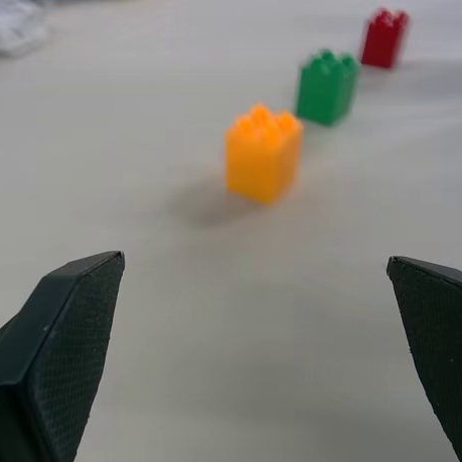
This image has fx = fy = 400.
where is the green cube at pixel x=328, y=78 relative to the red cube at pixel x=387, y=25 in camera left/right, up/down, forward/back terms? Report lengths in centimetres.
left by 6.9, down by 7.6, back by 7.1
How do I get the orange-yellow cube at pixel x=264, y=140 to the location of the green cube at pixel x=328, y=78? Answer in camera directions: left/right, up/down, forward/back. Report lengths in centimetres.
right by 5.0, up by 6.0, forward by 6.5
Is the green cube at pixel x=328, y=78 narrow enough to fit in a gripper that opens to 1.8 cm? True or false?
False
Is the gripper opening of 1.8 cm wide enough to fit around the orange-yellow cube at pixel x=264, y=140? True or false?
False
